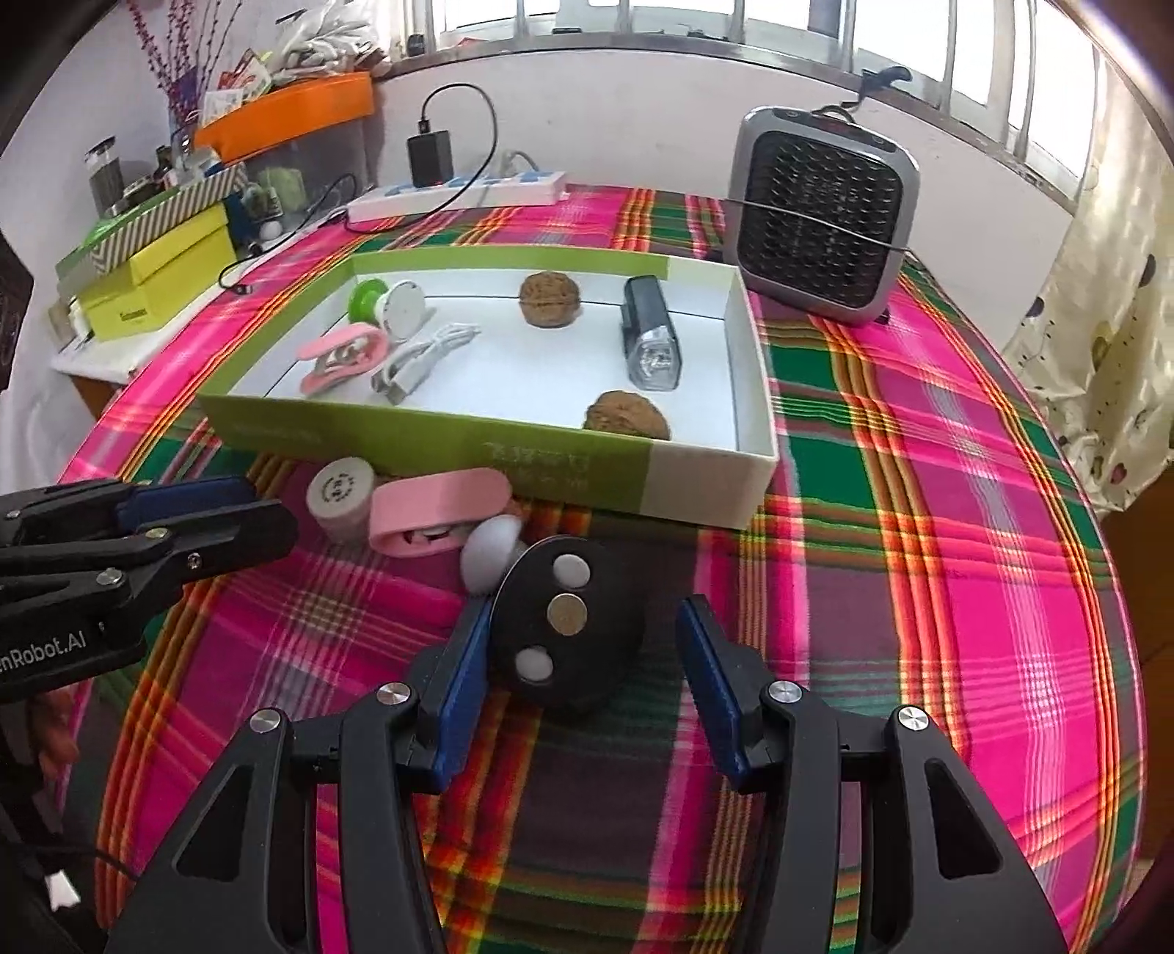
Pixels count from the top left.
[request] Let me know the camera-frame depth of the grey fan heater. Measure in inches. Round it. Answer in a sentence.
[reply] The grey fan heater is at a depth of 8 inches.
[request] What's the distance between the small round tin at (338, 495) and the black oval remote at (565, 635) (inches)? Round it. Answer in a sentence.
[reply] The estimated distance from the black oval remote to the small round tin is 3 inches.
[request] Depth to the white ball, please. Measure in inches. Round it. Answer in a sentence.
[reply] The white ball has a depth from the camera of 5 inches.
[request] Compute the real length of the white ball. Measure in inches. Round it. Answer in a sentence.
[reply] The overall length of the white ball works out to 1 inch.
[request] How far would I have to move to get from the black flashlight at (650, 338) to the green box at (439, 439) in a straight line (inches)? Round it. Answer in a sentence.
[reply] The real-world distance between the black flashlight and the green box is approximately 4 inches.
